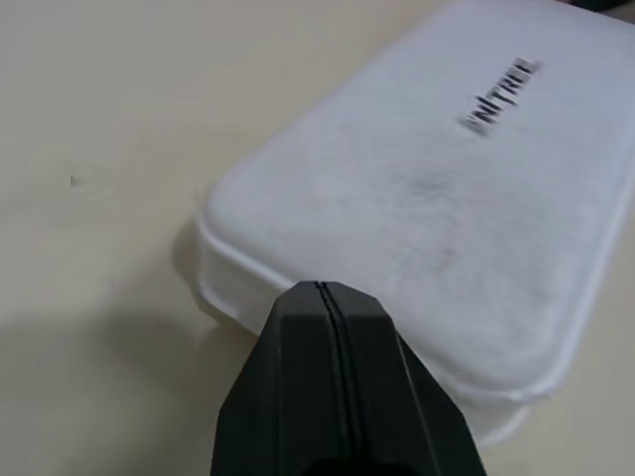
the point at (518,420) depth (inches) = 3.7
the point at (428,364) depth (inches) = 3.6
the point at (628,88) depth (inches) = 6.4
the point at (132,320) depth (inches) = 4.8
the point at (544,284) depth (inches) = 4.0
the point at (563,259) depth (inches) = 4.2
depth at the point at (335,295) (inches) = 3.4
measured distance the point at (628,88) to the point at (132,320) (inches) = 6.1
